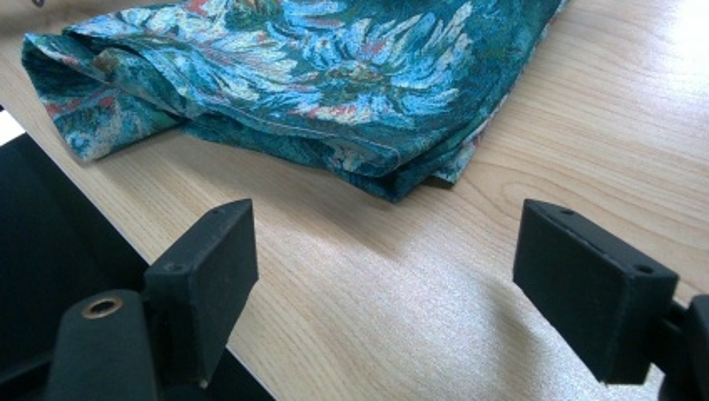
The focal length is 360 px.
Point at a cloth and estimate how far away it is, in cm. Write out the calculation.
Position in the image: (335, 76)
Edge pixels: (40, 100), (502, 100)
Span in the image = 502 - 40 = 462 px
Real span: about 21.2 cm
Depth = focal length * real span / span in the image = 360 * 21.2 / 462 = 16.5 cm
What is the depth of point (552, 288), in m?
0.08
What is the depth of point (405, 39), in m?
0.18
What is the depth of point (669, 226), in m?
0.12
